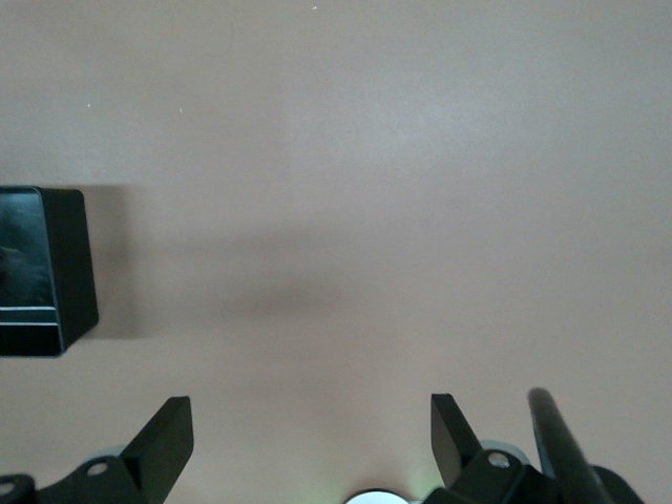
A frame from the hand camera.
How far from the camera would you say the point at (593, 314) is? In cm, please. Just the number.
63.8

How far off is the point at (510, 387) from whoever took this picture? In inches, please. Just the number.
26.3

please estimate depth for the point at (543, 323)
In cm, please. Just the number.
64.4

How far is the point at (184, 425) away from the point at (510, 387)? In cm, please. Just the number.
64.6

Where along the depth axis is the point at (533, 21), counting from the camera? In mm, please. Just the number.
555

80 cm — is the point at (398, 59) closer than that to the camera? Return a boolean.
True

